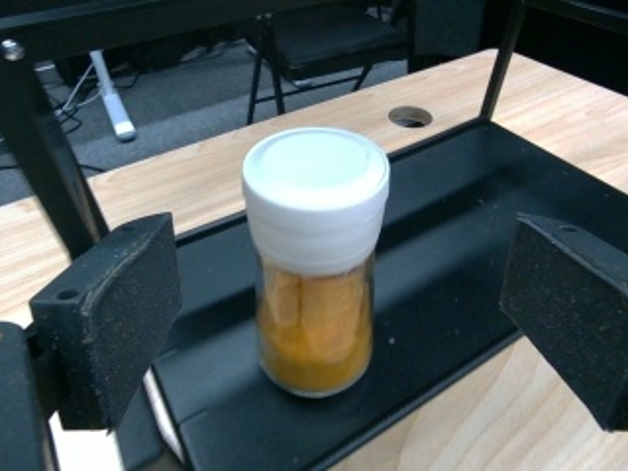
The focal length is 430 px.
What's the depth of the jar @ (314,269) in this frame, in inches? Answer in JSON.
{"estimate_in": 6.5}
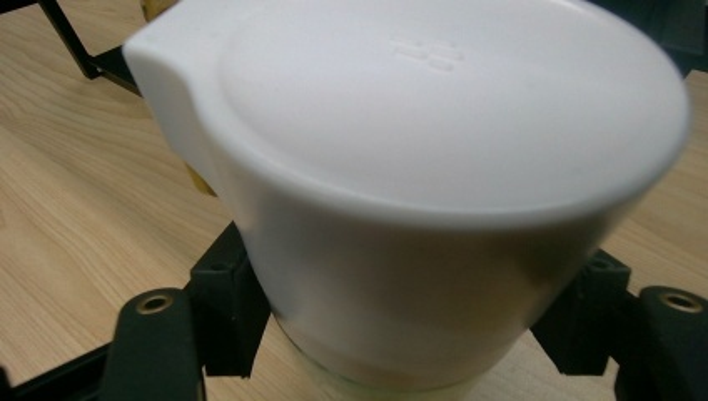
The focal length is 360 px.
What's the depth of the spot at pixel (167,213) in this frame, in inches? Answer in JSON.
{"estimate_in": 9.1}
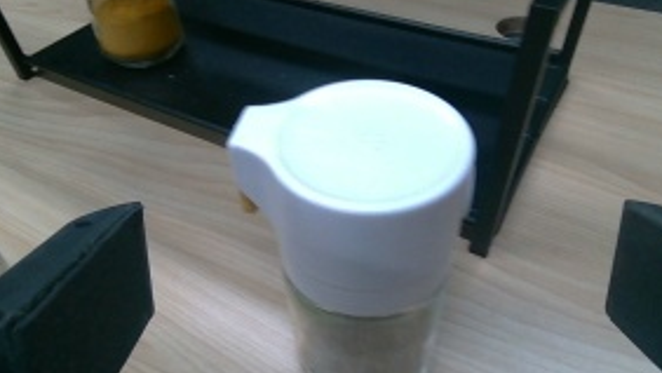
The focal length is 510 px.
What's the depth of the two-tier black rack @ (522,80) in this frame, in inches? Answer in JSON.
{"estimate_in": 7.8}
